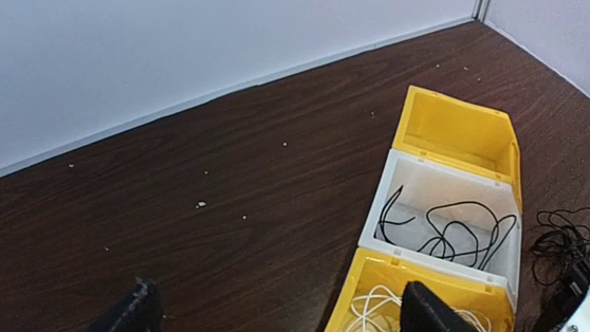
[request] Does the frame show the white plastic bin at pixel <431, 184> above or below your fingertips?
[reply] In the frame, the white plastic bin at pixel <431, 184> is above the fingertips.
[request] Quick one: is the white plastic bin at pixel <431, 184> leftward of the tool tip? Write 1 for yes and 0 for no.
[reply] 0
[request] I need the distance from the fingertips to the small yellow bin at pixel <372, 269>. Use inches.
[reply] Straight-line range from the fingertips to the small yellow bin at pixel <372, 269>: 8.4 in.
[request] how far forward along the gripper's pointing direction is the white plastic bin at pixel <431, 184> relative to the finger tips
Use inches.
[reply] Along the tool axis, the white plastic bin at pixel <431, 184> sits beyond the tool tip by 9.3 in.
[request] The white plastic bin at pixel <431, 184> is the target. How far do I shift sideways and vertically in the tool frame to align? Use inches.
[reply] To line the gripper up with the white plastic bin at pixel <431, 184> in its own frame, it should move 6.5 in right and 5.0 in down.
